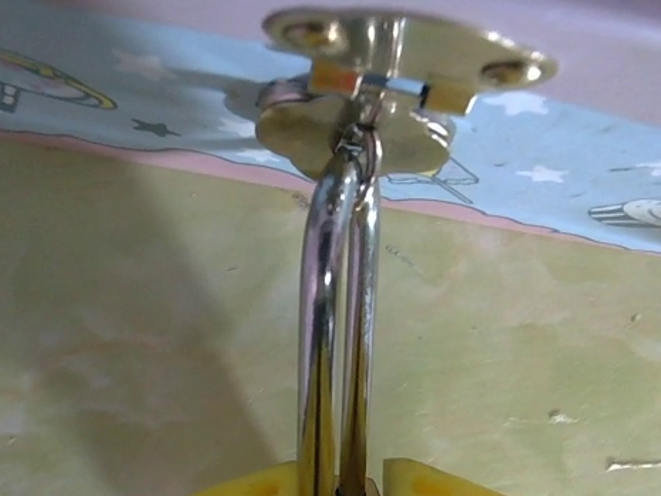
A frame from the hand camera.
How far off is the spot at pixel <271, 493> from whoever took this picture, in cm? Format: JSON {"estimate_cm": 7.5}
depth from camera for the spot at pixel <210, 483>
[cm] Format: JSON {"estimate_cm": 9.9}
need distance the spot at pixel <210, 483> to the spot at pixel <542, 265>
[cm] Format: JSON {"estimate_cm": 7.7}
